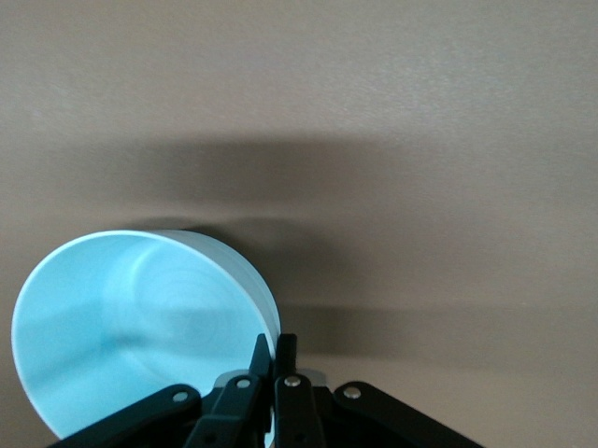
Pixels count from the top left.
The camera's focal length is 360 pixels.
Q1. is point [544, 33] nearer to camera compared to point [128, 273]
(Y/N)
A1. Y

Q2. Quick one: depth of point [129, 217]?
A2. Approximately 18.1 centimeters

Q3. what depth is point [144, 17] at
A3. Approximately 15.8 centimeters

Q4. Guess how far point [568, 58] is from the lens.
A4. Approximately 14.5 centimeters

